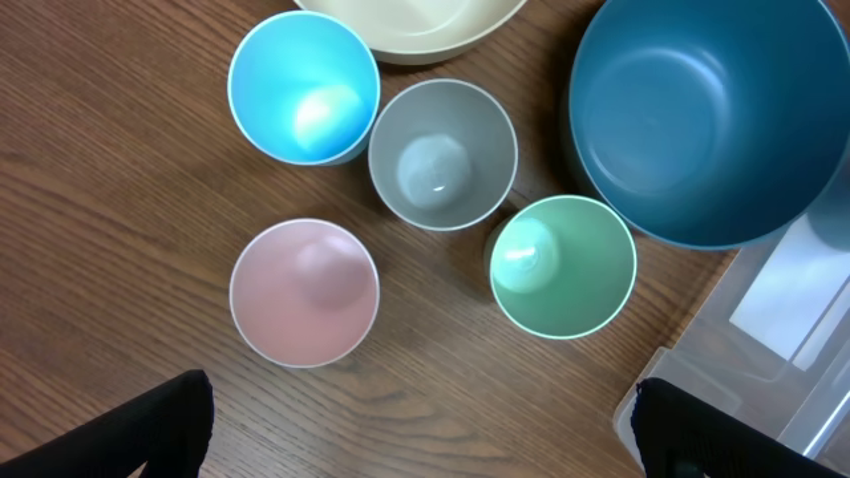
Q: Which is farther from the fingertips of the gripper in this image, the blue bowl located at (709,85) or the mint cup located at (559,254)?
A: the blue bowl
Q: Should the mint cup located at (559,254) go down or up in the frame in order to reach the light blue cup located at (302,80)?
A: up
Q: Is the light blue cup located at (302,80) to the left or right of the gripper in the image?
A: left
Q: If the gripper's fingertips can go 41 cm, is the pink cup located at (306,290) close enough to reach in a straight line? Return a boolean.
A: true
